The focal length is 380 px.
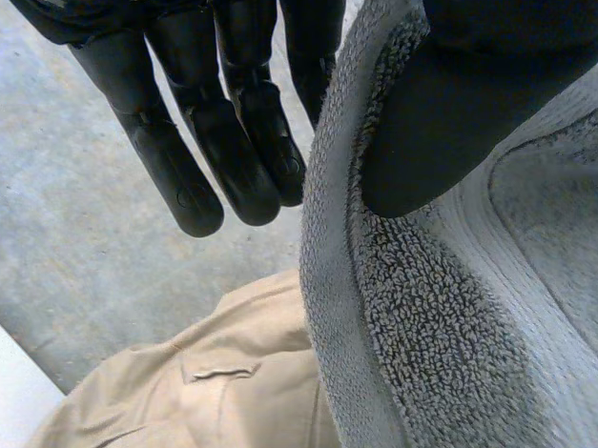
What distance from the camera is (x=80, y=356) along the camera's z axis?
56.2 centimetres

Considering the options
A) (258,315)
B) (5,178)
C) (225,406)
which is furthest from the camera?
(5,178)

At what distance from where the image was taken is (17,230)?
52.0 centimetres

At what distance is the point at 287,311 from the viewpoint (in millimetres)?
409

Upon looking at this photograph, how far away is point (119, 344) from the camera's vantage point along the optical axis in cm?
57.5

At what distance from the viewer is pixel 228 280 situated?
2.002 ft

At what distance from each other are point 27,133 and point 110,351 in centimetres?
33.7

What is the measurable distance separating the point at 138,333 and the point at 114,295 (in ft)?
0.230

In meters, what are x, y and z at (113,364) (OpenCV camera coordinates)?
(-0.242, 0.184, 0.483)

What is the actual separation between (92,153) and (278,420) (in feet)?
1.550

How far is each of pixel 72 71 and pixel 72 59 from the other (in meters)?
0.016

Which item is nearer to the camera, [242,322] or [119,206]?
[242,322]

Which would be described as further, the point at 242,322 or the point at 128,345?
the point at 128,345

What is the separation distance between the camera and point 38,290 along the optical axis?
53.6cm

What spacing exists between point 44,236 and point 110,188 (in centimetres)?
11.4

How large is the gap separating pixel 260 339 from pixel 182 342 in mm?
120

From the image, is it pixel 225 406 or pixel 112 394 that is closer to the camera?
pixel 225 406

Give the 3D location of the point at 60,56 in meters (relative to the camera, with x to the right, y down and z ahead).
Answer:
(-0.326, -0.229, 0.509)

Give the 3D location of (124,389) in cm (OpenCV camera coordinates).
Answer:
(-22.2, 21.1, 47.0)

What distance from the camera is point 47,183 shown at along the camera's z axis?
0.523m

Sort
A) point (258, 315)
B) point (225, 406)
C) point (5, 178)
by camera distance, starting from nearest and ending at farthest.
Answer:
point (225, 406) → point (258, 315) → point (5, 178)

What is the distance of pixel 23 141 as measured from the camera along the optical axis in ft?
1.669

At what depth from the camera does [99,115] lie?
53.1cm
